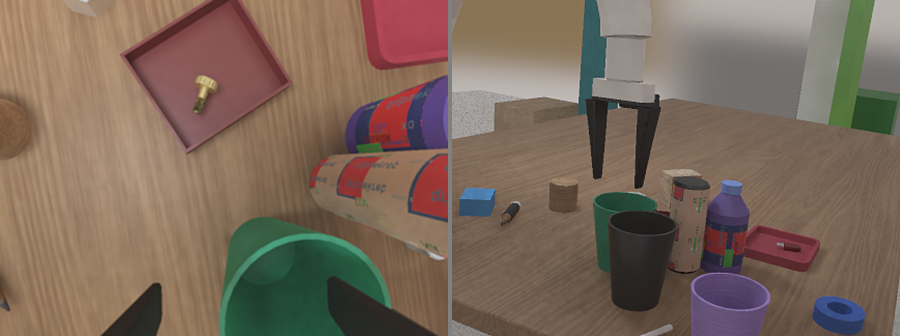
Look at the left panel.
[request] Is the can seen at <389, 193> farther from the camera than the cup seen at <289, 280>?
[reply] No
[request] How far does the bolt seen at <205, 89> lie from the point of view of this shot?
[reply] 196 mm
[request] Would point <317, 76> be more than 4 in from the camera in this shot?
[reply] Yes
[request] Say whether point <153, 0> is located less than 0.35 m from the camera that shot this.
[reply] Yes
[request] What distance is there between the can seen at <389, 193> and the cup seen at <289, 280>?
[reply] 126 mm
